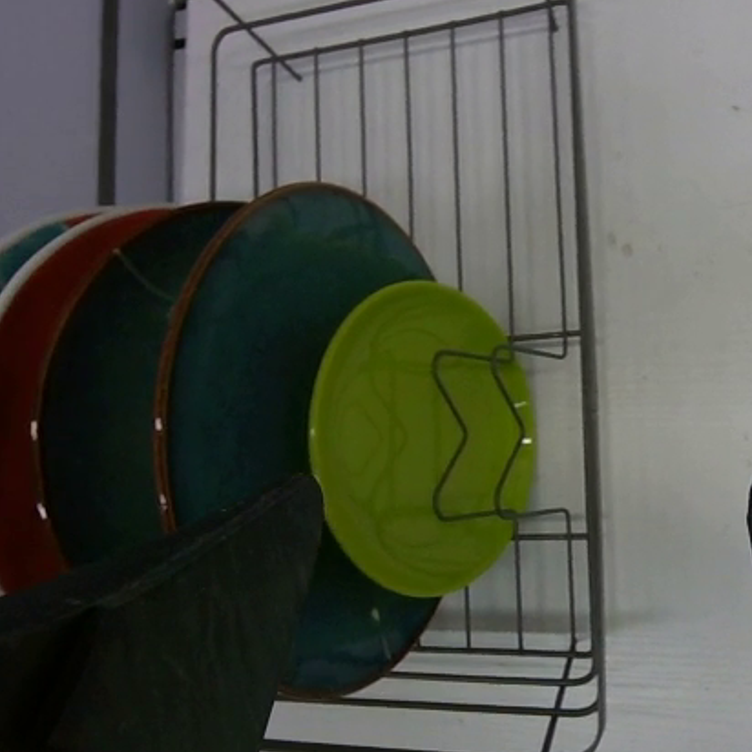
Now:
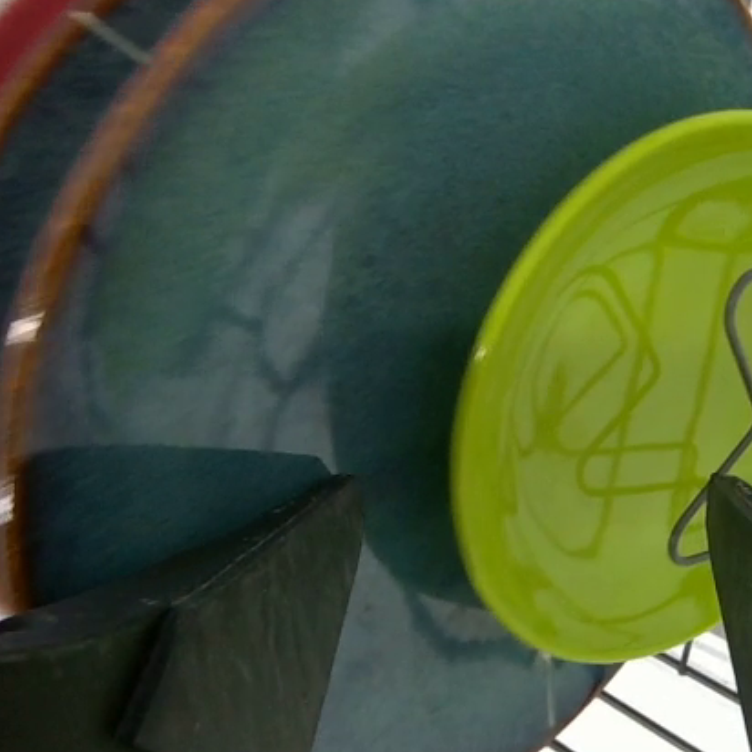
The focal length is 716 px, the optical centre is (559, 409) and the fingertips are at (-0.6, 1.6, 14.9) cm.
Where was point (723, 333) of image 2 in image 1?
[436, 388]
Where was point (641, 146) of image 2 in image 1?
[366, 302]
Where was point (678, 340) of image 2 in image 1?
[414, 411]
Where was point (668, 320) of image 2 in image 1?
[405, 401]
